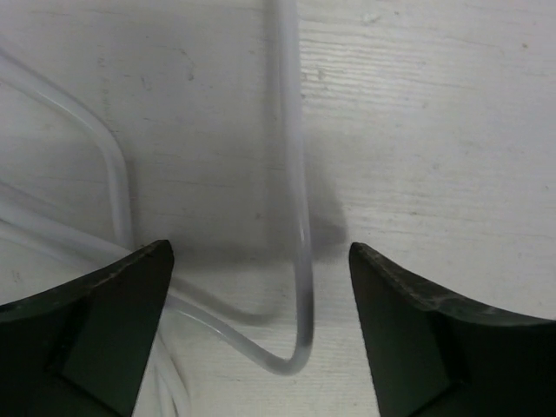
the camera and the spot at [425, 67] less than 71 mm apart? No
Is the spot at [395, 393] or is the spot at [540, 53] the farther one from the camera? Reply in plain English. That would be the spot at [540, 53].
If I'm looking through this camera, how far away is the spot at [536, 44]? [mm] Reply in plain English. I'd say 132 mm.
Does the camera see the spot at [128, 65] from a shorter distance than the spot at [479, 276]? Yes
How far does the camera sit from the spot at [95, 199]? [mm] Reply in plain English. Around 142 mm.
